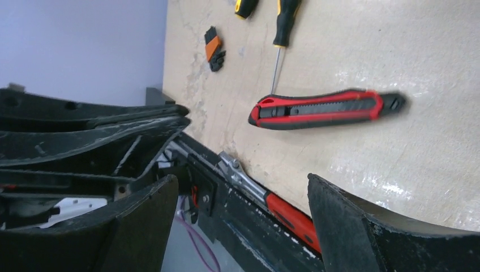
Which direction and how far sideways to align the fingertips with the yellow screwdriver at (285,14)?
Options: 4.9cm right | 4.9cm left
4.9cm right

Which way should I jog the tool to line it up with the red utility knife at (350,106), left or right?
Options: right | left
right

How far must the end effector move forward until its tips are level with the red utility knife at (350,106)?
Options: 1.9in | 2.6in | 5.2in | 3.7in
3.7in

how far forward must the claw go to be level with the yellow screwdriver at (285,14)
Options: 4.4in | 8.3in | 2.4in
8.3in

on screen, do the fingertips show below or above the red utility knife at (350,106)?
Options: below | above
below

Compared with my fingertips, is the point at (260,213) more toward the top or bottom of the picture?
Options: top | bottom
bottom

